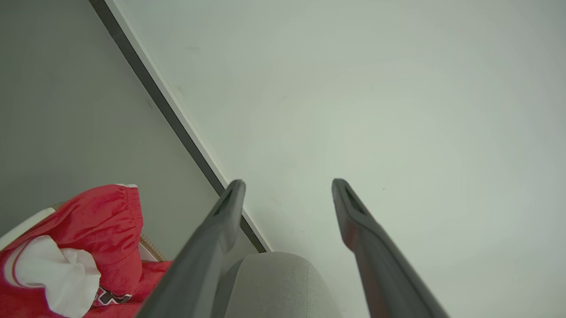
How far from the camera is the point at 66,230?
0.277m

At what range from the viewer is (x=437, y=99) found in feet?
1.886

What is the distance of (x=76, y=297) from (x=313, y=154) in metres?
0.626

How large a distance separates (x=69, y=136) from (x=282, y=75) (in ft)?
1.670

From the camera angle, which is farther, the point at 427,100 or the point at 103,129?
the point at 427,100

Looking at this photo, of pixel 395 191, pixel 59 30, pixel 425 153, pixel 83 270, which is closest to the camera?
pixel 83 270

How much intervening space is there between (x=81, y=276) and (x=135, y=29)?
603 millimetres

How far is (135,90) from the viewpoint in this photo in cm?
61.7

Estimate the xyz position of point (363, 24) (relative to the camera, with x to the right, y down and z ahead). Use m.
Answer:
(0.193, -0.346, 0.502)

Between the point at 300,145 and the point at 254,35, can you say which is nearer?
the point at 254,35

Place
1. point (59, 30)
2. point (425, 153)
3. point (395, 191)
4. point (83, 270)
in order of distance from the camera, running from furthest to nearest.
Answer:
point (395, 191), point (425, 153), point (59, 30), point (83, 270)

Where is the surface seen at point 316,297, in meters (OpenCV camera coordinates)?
(0.096, 0.362, 0.603)

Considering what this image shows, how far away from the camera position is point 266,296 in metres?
0.585

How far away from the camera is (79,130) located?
0.455m

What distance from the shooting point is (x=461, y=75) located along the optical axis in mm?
535

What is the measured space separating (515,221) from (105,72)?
4.766 ft

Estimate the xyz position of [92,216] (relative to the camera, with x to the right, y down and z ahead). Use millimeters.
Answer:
(-267, 65, 293)

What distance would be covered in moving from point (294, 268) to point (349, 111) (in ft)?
1.612

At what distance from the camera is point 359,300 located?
1.185m

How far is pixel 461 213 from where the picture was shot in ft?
2.588

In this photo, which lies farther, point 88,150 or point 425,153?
point 425,153

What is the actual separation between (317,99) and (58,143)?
1.981ft

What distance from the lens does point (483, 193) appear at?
73.0cm
